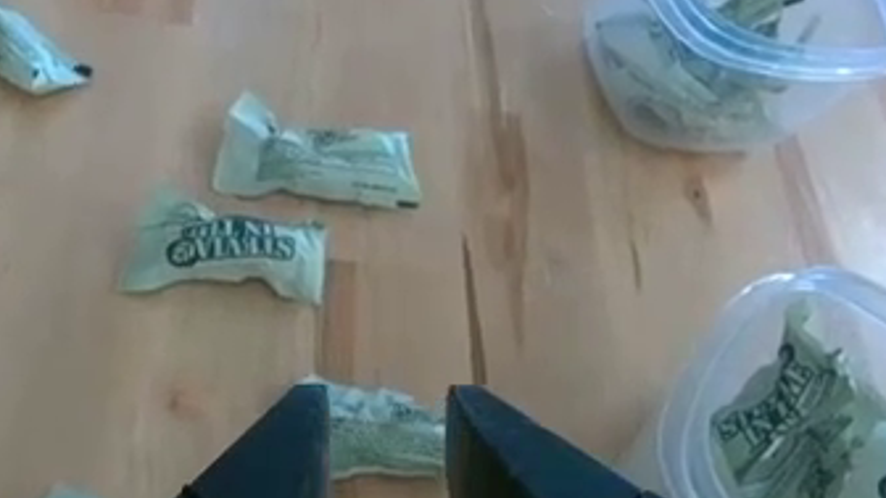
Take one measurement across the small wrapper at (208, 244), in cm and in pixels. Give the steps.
True size ≈ 4.8 cm
Opposite edges: (139, 240), (323, 253)
Size in the image = √((323 − 139)² + (253 − 240)²) = 184 px
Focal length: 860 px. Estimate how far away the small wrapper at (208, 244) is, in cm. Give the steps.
Depth = focal length × true size ÷ size in the image = 860 × 4.8 ÷ 184 = 22.4 cm
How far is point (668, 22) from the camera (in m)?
0.244
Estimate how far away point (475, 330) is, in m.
0.239
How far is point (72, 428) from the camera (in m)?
0.202
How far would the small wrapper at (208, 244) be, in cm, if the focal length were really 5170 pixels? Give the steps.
Depth = focal length × true size ÷ size in the image = 5170 × 4.8 ÷ 184 = 134.9 cm
